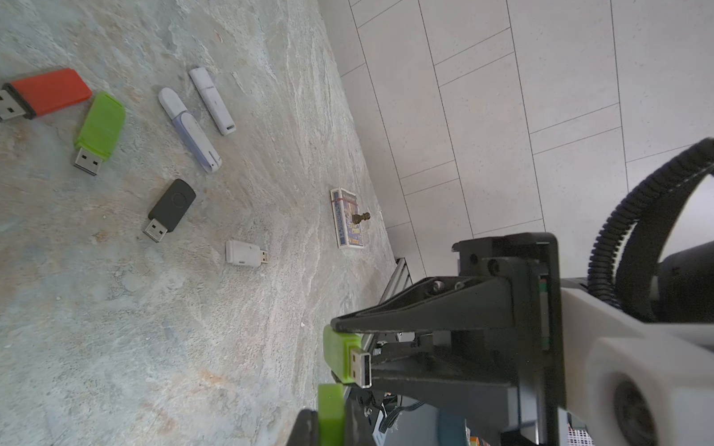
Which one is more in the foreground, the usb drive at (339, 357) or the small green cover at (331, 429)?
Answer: the small green cover
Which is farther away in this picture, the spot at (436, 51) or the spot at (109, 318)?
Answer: the spot at (436, 51)
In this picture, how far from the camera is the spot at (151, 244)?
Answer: 19.6 cm
